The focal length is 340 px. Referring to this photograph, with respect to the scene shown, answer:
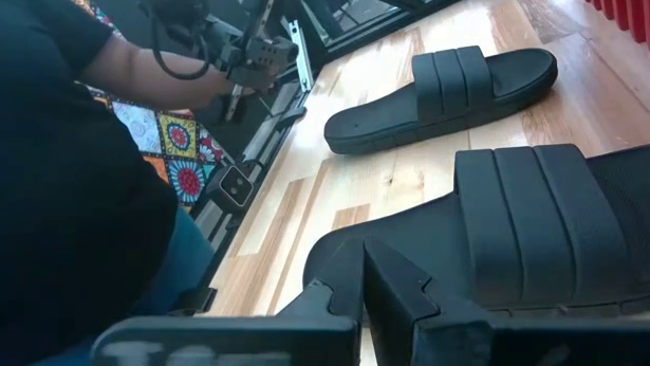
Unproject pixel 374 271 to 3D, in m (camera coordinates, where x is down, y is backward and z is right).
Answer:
(0.022, -0.085, 0.012)

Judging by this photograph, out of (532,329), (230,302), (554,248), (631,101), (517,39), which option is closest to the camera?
(532,329)

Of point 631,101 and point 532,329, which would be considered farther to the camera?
point 631,101

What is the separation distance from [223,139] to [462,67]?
8.692 feet

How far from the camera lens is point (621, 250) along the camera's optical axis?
14.9 cm

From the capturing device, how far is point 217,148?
105.49 inches

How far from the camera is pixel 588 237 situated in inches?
6.09

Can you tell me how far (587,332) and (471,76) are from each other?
0.315 metres

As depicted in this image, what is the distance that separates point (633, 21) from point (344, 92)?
0.365 metres

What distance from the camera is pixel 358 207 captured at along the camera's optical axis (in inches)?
12.82

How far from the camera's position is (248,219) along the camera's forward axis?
1.408ft

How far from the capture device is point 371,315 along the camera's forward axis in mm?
90

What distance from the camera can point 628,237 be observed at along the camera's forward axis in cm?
16.6

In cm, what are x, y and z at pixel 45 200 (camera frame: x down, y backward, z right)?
(1.8, -34.9, -28.4)

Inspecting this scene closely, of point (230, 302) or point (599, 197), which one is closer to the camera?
point (599, 197)

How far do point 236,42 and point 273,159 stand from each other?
0.573 feet

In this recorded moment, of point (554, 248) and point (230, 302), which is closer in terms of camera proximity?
point (554, 248)

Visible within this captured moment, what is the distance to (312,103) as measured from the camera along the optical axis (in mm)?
611

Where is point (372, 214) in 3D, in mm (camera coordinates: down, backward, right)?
(28, -308, 43)

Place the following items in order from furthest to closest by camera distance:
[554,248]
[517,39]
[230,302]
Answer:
[517,39] → [230,302] → [554,248]

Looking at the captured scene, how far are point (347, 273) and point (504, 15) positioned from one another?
1.742ft

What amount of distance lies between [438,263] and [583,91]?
0.696 feet

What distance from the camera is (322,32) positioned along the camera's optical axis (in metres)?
0.734
